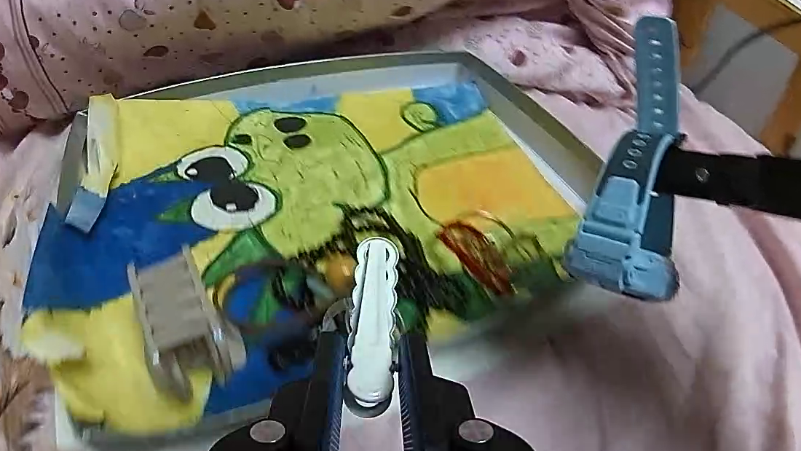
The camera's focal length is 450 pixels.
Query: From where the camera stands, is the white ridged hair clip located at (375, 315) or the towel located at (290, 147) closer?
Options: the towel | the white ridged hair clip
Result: the white ridged hair clip
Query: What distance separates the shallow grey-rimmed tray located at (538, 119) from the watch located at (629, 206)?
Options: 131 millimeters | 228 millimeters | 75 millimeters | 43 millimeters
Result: 228 millimeters
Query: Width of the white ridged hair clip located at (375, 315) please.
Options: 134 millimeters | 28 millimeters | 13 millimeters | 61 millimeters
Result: 13 millimeters
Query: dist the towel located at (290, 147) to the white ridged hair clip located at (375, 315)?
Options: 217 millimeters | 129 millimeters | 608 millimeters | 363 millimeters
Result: 217 millimeters
